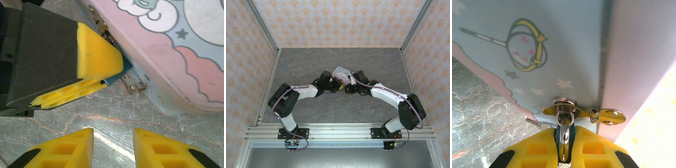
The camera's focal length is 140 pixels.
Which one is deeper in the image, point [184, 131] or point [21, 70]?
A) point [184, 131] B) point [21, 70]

A)

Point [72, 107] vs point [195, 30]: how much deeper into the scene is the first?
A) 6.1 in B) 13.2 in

A)

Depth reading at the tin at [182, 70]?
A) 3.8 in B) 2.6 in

B)

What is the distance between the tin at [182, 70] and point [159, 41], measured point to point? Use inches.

0.7 in.

